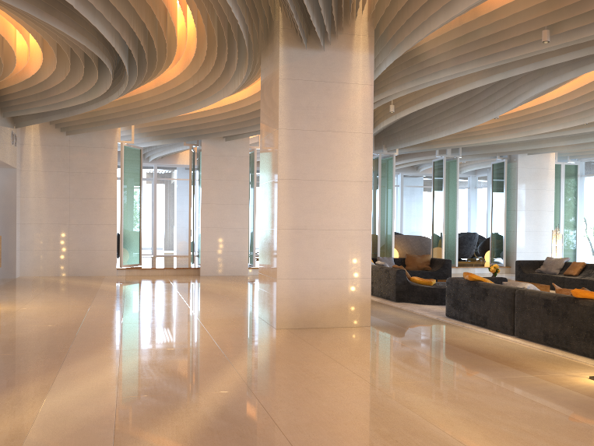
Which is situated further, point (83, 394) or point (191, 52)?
point (191, 52)

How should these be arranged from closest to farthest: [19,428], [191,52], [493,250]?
1. [19,428]
2. [191,52]
3. [493,250]

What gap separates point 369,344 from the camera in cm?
752

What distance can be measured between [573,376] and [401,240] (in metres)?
16.6

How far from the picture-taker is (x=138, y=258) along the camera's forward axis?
18.7 m

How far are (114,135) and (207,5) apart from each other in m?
10.4

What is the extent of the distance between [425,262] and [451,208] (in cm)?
460

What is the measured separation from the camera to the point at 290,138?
8669 millimetres

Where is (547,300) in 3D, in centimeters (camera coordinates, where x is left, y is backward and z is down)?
(-271, -736, 84)

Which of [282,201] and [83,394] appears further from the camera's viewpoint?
[282,201]

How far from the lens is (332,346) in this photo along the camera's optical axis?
7.36 metres

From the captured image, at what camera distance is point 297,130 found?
28.5ft

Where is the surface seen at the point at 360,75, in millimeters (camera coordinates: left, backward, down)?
(-811, -8881, -1897)

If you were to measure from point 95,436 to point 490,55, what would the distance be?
23.7ft

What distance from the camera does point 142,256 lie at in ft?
81.2

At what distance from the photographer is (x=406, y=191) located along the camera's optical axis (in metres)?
27.5

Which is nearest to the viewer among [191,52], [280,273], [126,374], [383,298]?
[126,374]

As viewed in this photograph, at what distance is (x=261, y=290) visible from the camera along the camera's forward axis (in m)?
9.57

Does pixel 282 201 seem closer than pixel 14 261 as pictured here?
Yes

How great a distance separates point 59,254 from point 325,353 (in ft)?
40.0

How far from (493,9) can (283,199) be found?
3420mm

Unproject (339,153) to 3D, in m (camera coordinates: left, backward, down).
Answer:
(-0.54, -8.81, -0.88)

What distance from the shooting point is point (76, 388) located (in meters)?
5.41
